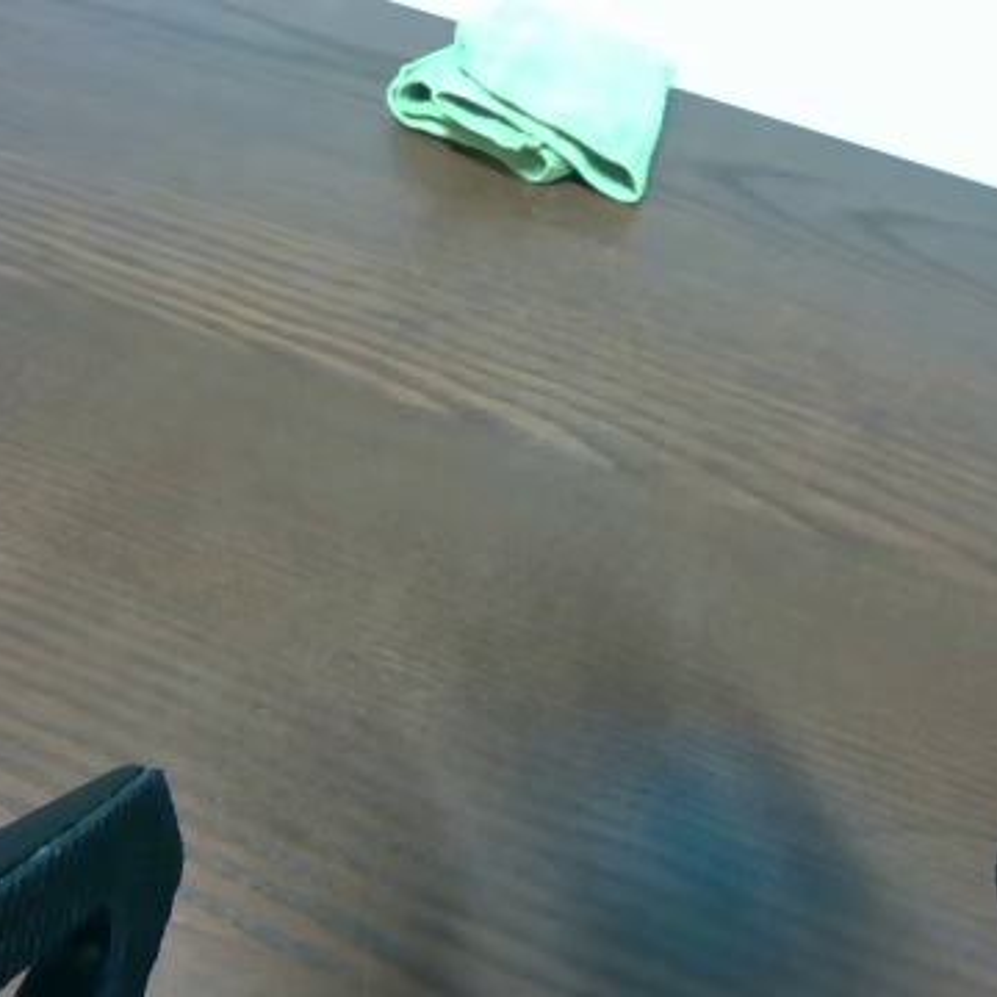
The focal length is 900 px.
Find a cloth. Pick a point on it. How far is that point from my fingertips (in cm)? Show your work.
Where the fingertips would meet: pixel (574, 819), depth ≈ 9.5 cm
Cloth: pixel (541, 92), depth ≈ 43.6 cm
Ahead = object depth − fingertip depth = 43.6 − 9.5 = 34.1 cm
Right of the fingertips ≈ -2.0 cm
Down from the fingertips ≈ -23.2 cm
Distance = √(ahead² + right² + down²) = √(34.1² + (-2.0)² + (-23.2)²) = 41.3 cm
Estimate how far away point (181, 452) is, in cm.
28.8
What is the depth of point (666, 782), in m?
0.243
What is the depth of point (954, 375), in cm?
40.7
